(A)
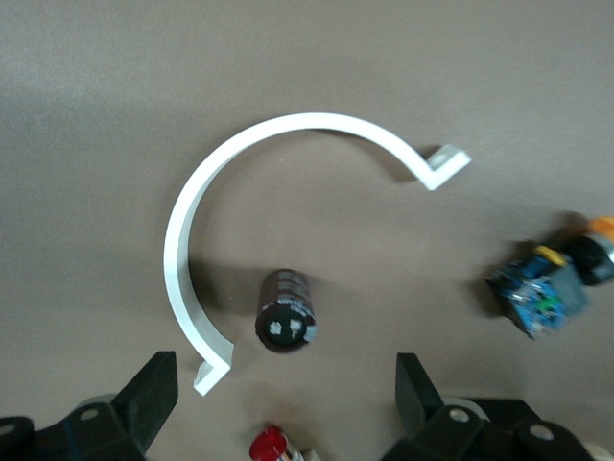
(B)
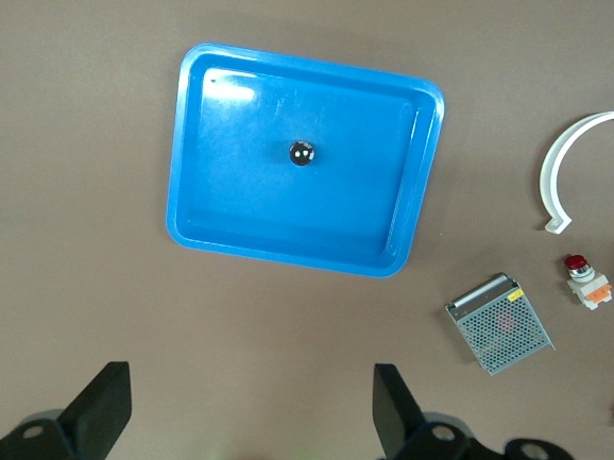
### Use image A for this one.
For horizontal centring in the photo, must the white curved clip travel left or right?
left

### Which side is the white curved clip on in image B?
right

